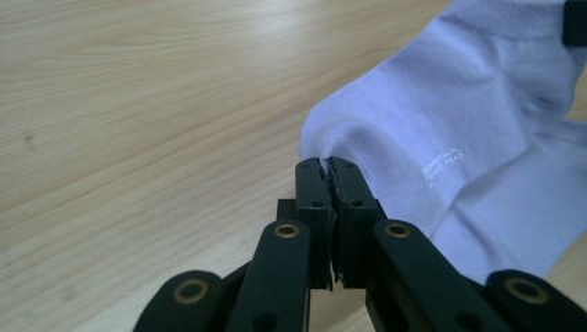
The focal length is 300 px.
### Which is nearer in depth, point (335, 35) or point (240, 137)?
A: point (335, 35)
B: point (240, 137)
B

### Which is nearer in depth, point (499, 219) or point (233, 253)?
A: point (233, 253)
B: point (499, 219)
A

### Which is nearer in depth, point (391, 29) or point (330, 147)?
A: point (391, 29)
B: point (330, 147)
B

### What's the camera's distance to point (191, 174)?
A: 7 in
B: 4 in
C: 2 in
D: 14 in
A

